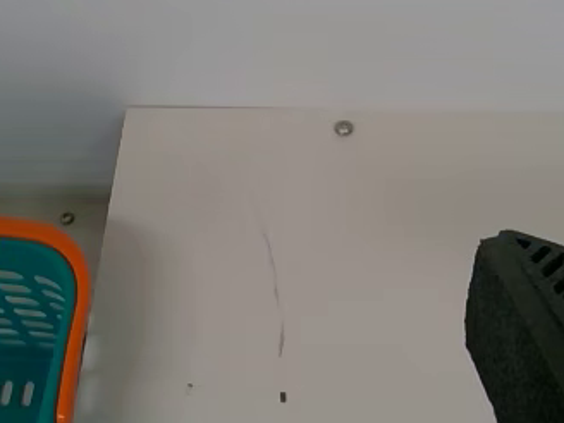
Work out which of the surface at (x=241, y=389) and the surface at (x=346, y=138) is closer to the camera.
The surface at (x=241, y=389).
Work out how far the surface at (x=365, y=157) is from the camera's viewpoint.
51cm.
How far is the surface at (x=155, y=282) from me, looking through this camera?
46cm.
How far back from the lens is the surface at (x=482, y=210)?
48cm.
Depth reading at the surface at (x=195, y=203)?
49cm.
